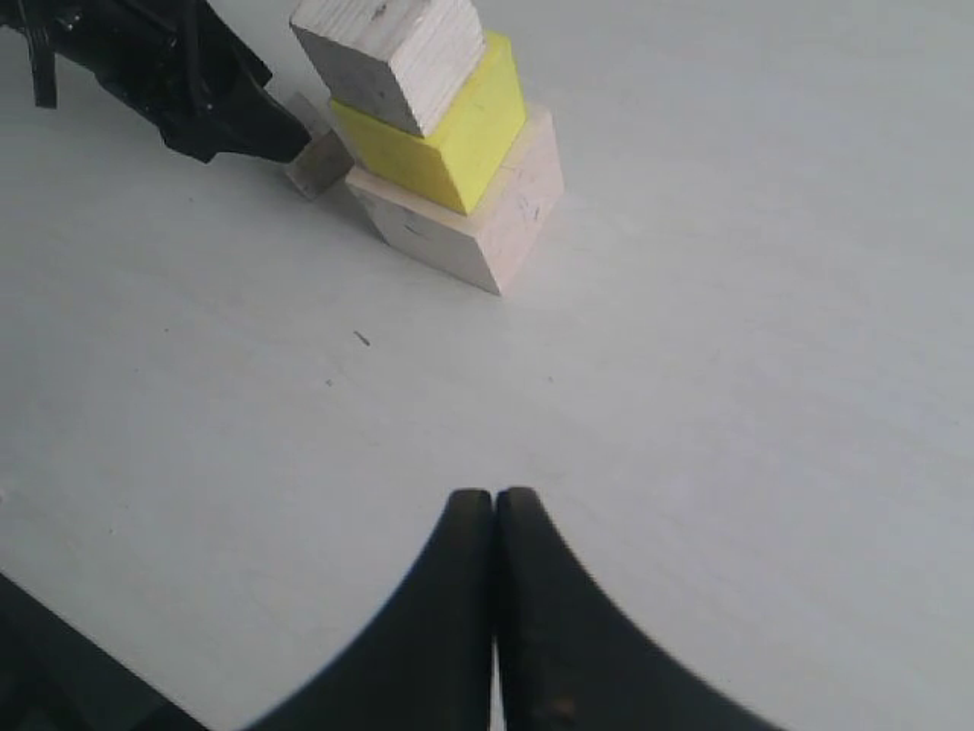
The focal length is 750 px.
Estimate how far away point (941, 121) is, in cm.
41.7
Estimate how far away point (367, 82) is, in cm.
29.4
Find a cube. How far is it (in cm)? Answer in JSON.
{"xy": [481, 247], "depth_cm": 37.6}
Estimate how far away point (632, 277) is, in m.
0.422
